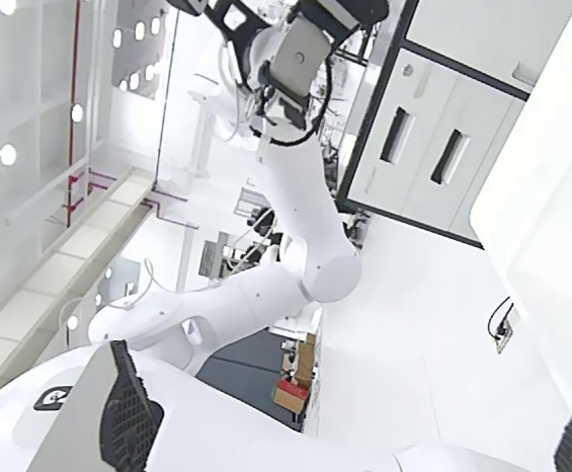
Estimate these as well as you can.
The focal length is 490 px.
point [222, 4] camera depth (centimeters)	46.3
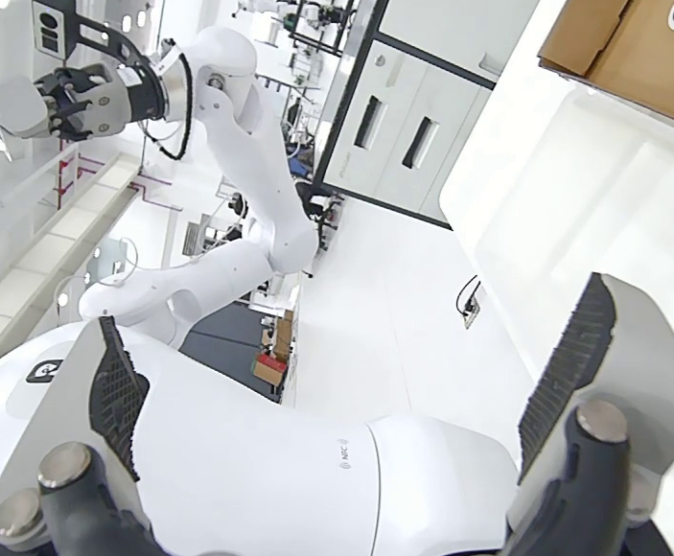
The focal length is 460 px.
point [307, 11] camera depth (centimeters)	405.9
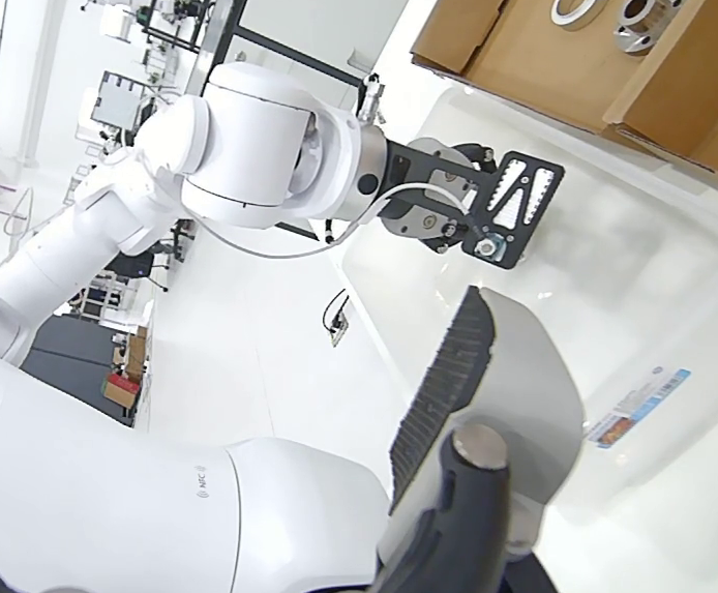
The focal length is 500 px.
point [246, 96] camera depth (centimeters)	30.9
